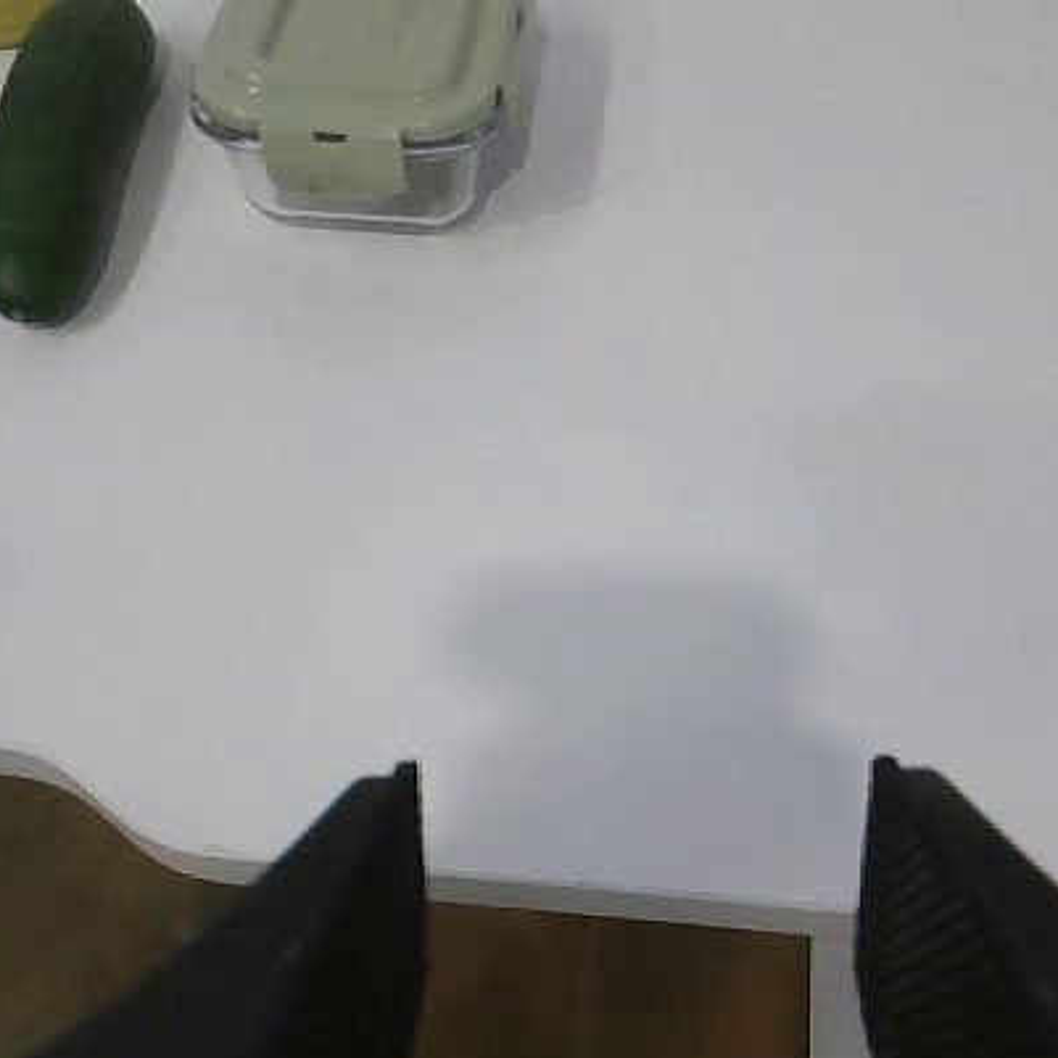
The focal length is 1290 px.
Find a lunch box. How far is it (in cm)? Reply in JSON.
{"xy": [362, 106], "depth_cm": 42.1}
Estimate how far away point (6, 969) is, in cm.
113.9
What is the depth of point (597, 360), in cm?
43.8
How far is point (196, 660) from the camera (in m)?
0.366
